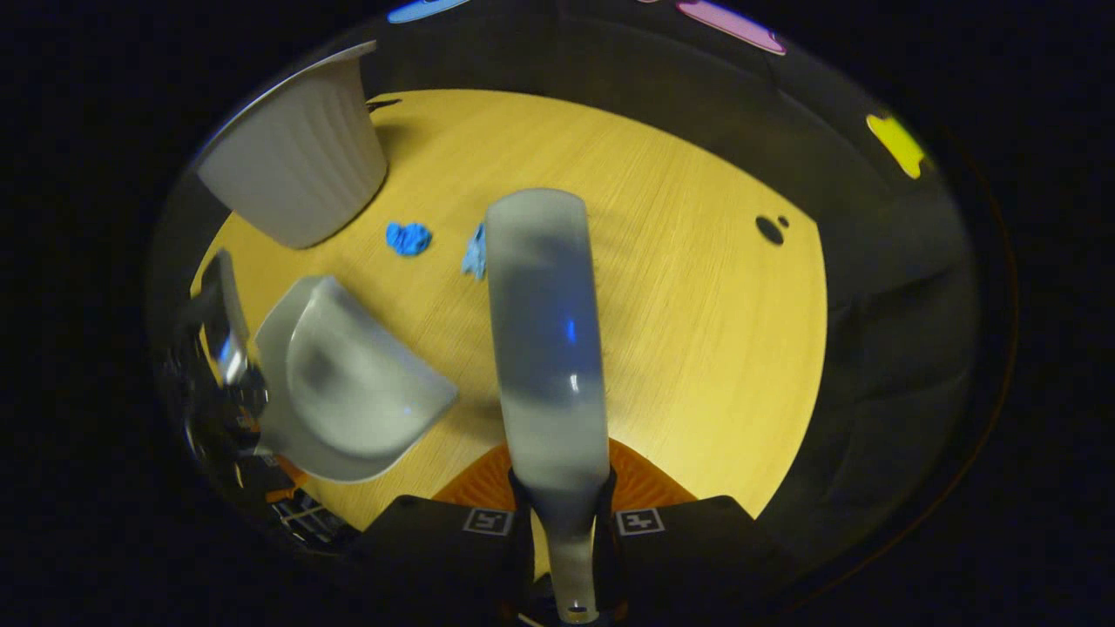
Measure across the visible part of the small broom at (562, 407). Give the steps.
True size: about 3.5 cm
Opposite edges: (502, 413), (605, 404)
Size in pixels = sqrt((605 - 502)^2 + (413 - 404)^2) = 103 px
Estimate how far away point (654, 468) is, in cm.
9.6
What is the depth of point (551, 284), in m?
0.086
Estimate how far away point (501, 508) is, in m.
0.072
